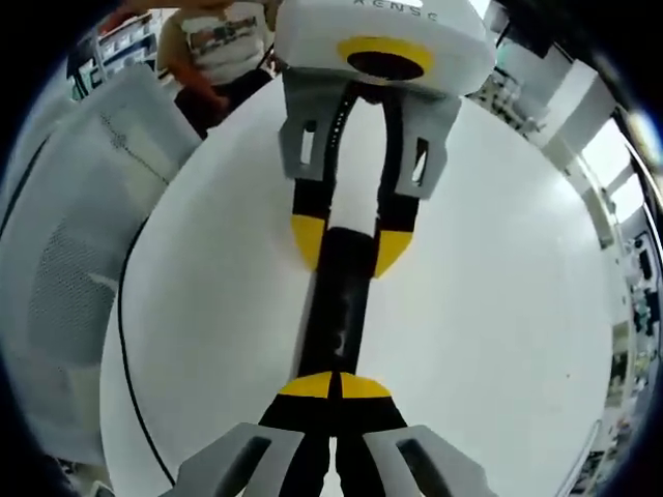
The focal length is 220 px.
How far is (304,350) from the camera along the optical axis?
0.466ft

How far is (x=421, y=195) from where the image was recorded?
117 mm

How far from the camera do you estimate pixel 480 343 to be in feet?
0.535

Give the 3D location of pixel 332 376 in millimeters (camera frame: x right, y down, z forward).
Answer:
(-1, 57, 103)

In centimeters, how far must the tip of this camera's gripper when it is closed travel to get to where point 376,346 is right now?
3.5

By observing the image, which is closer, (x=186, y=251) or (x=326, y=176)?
(x=326, y=176)

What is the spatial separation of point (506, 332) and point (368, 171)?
227mm

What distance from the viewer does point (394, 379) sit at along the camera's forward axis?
0.482 feet

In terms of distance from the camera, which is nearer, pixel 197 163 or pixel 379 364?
pixel 379 364

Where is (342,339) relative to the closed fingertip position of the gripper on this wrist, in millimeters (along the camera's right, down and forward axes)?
(-5, -6, 16)

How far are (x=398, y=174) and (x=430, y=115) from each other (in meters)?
0.039

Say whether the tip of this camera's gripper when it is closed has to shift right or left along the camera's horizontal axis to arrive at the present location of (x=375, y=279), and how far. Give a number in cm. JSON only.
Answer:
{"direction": "right", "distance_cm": 2.3}

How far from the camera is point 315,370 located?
13.5 centimetres

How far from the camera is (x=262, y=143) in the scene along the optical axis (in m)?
0.212

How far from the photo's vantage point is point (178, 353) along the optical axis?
0.133 meters

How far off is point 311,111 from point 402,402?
20.4 centimetres

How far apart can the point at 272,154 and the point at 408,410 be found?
273 millimetres

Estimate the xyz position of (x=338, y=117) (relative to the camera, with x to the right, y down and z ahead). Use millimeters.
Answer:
(3, -80, 98)

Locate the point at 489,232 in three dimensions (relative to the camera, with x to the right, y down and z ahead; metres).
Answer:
(0.185, -0.040, 0.209)

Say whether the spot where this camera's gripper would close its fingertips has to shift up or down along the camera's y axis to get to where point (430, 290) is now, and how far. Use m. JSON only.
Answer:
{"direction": "up", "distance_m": 0.034}

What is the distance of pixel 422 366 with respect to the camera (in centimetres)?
15.2

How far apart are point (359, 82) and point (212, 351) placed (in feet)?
0.657

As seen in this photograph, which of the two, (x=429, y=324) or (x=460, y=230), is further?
(x=460, y=230)

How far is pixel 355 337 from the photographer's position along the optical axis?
0.485 feet

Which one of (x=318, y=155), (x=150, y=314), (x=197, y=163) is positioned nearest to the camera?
(x=318, y=155)

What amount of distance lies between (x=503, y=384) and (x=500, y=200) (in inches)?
9.56

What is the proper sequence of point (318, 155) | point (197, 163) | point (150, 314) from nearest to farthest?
point (318, 155), point (150, 314), point (197, 163)
